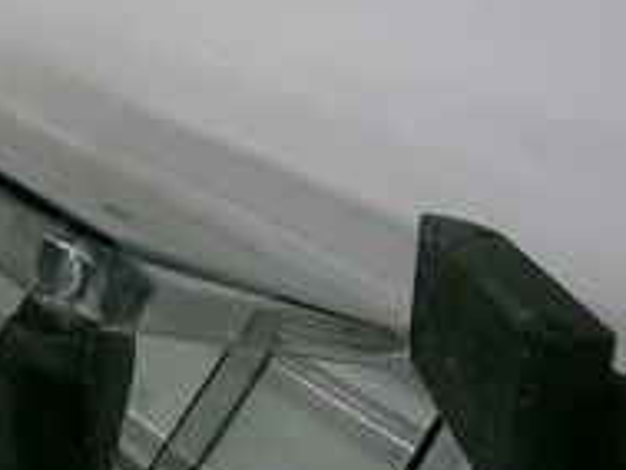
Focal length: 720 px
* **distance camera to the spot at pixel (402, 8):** 10.4 inches
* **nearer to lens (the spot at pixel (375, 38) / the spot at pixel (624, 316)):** The spot at pixel (624, 316)
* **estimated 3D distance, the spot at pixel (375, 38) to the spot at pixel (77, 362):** 8.5 inches
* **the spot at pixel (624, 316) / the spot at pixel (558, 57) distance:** 3.4 inches
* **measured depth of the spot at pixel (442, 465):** 7.1 inches
